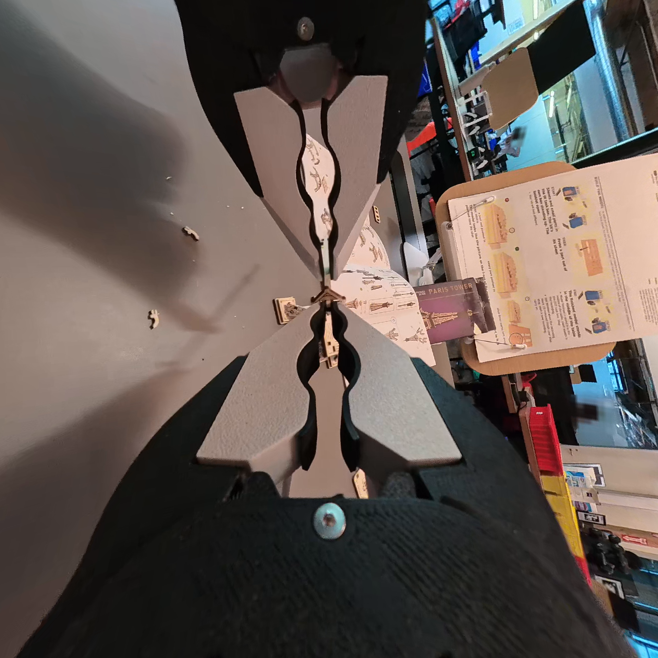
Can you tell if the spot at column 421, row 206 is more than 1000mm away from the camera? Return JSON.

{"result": true}

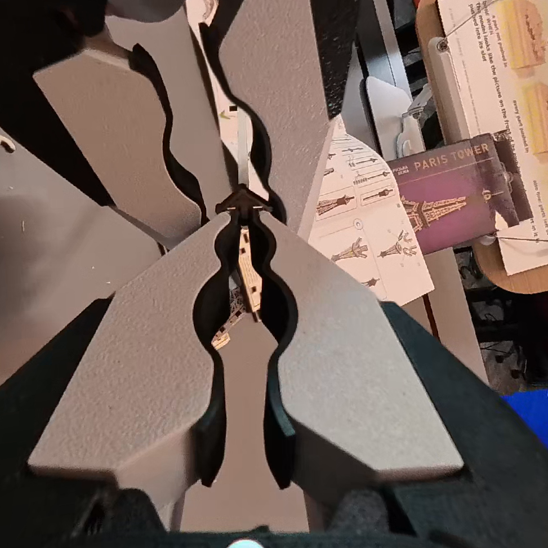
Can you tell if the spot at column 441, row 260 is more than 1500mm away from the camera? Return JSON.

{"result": false}

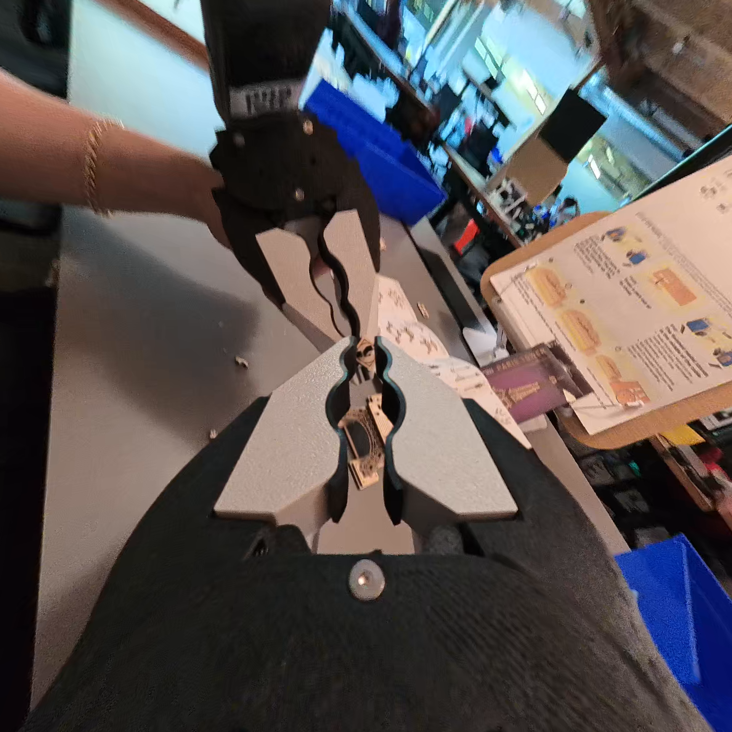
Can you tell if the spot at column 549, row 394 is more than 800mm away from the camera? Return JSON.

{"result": false}

